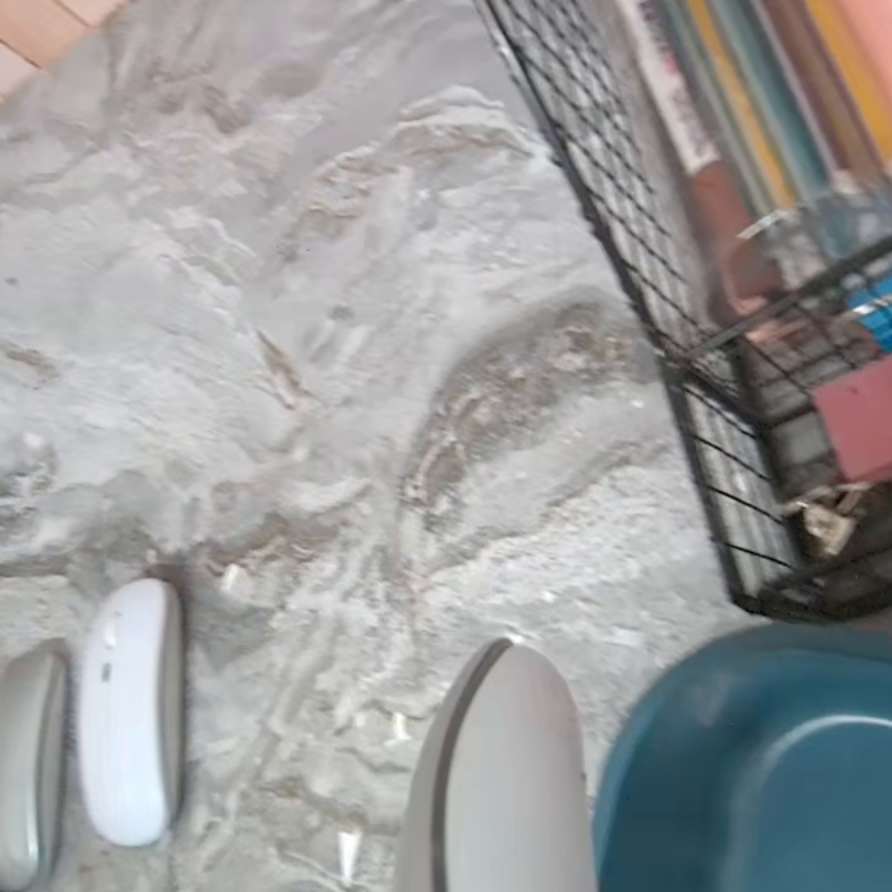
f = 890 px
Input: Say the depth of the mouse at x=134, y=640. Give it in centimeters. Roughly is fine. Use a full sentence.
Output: The camera sees the mouse at x=134, y=640 at a depth of 40 centimeters.
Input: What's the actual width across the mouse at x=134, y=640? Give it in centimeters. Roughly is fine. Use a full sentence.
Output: To grasp the mouse at x=134, y=640, the gripper must open about 5 centimeters.
